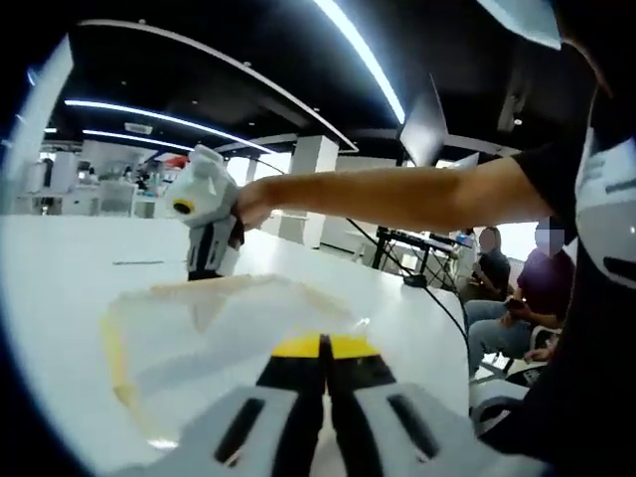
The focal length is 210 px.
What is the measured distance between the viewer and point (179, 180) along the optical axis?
0.180 meters

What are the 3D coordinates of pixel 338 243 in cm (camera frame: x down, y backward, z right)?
(15.0, -533.3, 41.4)

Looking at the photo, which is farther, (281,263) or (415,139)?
(415,139)

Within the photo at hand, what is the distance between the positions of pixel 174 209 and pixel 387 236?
89.0cm

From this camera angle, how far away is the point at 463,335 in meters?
0.301

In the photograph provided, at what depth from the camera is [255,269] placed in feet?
1.588

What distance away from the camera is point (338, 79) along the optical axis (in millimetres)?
2456

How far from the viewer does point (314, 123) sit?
4.072m

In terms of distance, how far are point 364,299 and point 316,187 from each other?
0.288 meters

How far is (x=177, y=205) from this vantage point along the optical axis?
18.4 cm

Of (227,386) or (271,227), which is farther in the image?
(271,227)

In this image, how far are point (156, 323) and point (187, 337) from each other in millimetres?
51

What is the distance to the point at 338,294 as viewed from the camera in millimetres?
439

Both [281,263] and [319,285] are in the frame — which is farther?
[281,263]

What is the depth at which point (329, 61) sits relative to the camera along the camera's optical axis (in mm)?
2033

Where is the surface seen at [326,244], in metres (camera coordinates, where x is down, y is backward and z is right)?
(0.180, -5.486, 0.113)

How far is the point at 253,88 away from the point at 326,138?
2254 mm

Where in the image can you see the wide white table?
(59, 288)
